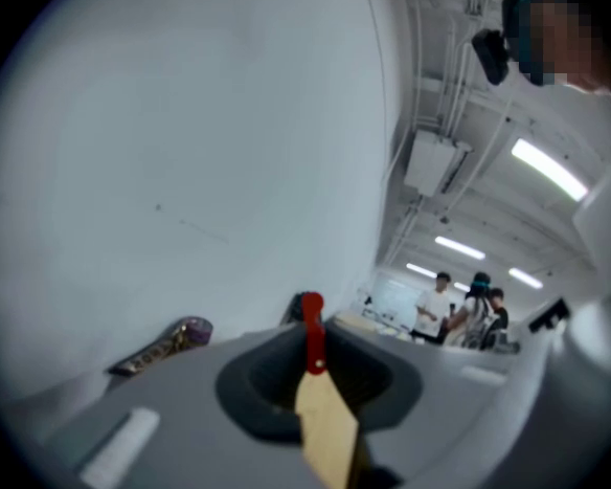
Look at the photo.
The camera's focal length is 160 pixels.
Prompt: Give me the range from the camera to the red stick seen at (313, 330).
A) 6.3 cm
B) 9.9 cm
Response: B) 9.9 cm

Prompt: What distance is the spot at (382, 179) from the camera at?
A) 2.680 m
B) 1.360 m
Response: B) 1.360 m

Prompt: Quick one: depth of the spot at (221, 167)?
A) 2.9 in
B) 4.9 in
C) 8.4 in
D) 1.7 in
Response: C) 8.4 in

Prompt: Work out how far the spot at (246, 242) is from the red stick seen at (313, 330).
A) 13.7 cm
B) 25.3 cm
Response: B) 25.3 cm

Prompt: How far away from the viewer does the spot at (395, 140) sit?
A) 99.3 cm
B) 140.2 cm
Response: B) 140.2 cm

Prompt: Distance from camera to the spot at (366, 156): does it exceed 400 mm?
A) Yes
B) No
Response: A) Yes

